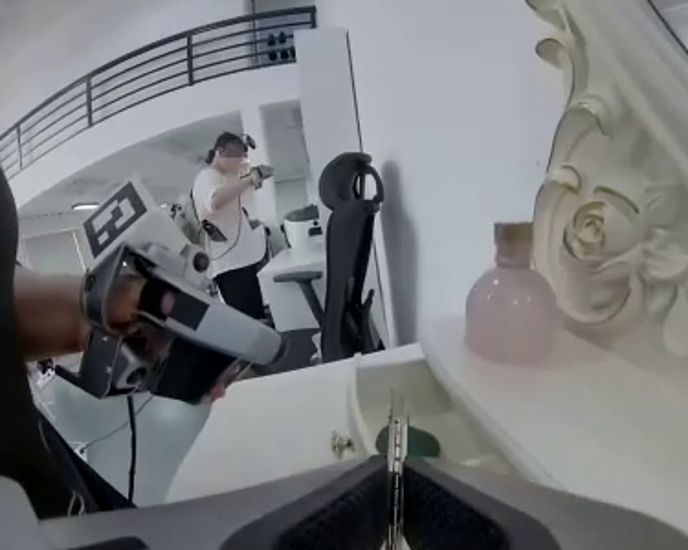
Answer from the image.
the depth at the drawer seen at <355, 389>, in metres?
About 0.217 m

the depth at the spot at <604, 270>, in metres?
About 0.144 m

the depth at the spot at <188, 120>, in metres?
About 3.125 m

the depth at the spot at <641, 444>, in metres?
About 0.077 m

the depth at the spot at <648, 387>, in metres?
About 0.110 m

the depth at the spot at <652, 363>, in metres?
About 0.113 m

